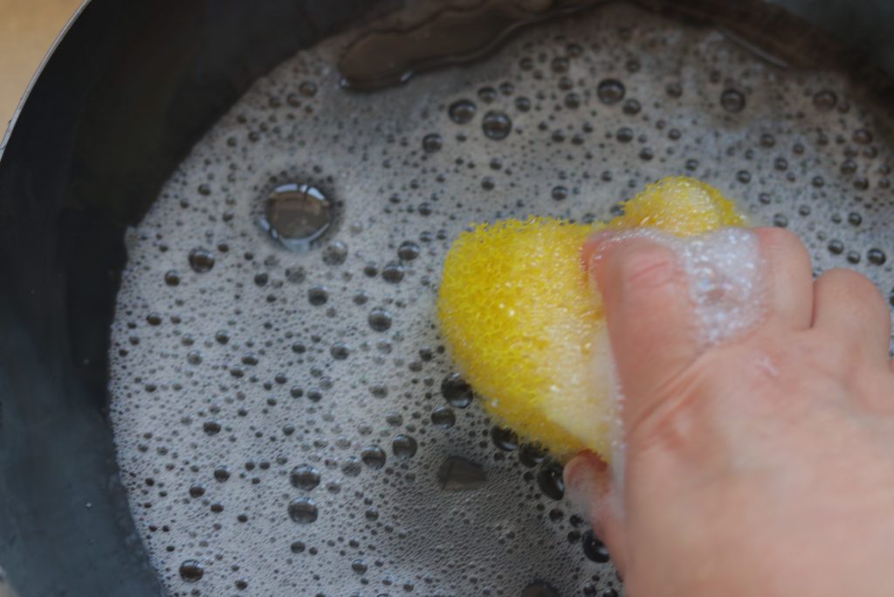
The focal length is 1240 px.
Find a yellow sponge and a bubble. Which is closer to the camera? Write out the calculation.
Yellow sponge: pixel (551, 313), depth ~ 37.6 cm
Bubble: pixel (297, 216), depth ~ 43.8 cm
Compare the depths: 37.6 < 43.8
Answer: yellow sponge
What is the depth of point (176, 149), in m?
0.43
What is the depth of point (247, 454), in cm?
41.4
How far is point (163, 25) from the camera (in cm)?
41.5
